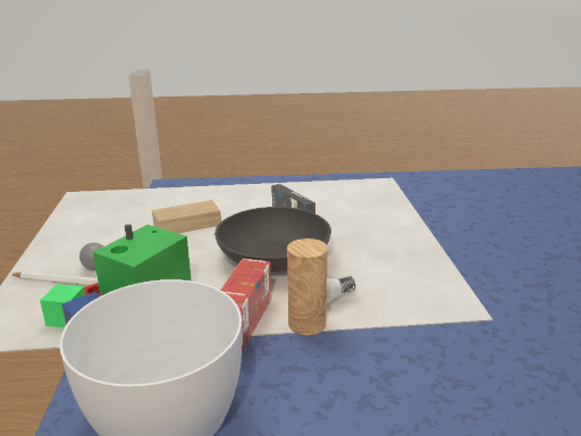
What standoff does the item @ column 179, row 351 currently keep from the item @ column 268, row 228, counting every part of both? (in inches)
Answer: Around 5.0 inches.
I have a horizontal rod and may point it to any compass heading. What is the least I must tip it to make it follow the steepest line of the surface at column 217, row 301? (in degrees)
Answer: Around 88 degrees.
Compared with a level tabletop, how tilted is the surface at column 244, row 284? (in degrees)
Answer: Around 0 degrees.
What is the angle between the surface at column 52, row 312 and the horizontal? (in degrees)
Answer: Around 90 degrees.
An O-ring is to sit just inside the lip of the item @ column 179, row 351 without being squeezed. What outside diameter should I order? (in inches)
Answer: Around 4.8 inches.
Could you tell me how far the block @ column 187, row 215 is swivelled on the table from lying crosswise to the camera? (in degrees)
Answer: Around 23 degrees.
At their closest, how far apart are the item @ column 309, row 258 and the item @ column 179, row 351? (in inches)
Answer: Around 3.1 inches.
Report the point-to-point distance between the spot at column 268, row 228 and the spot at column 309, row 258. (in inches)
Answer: Around 8.4 inches.
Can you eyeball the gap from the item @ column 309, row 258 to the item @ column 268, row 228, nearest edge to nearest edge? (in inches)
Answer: Around 2.0 inches.
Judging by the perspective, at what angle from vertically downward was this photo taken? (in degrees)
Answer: Around 65 degrees.
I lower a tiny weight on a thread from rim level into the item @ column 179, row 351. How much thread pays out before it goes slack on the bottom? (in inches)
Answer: Around 3.1 inches.
